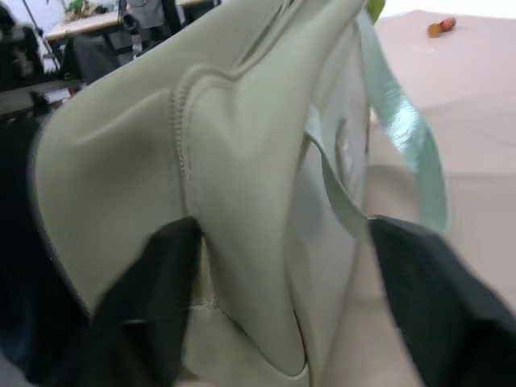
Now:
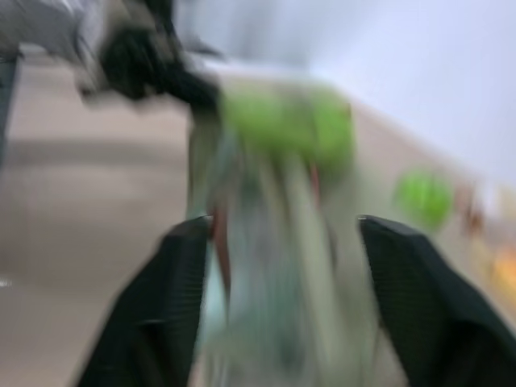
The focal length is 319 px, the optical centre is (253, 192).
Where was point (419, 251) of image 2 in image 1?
on the gripper
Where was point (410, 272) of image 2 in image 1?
on the gripper
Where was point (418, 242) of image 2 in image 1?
on the gripper
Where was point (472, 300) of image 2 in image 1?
on the gripper
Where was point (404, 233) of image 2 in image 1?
on the gripper
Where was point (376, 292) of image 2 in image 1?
on the gripper
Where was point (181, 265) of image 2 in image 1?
on the gripper
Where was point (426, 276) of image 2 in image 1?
on the gripper
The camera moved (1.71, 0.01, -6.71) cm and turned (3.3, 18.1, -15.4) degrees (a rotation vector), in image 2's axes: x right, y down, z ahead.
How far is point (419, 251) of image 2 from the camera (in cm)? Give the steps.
Same point in image 1: it moves with the camera, so can't triangulate
Estimated depth ≈ 7.2 cm
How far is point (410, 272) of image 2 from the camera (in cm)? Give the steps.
Same point in image 1: it moves with the camera, so can't triangulate
Estimated depth ≈ 7.2 cm
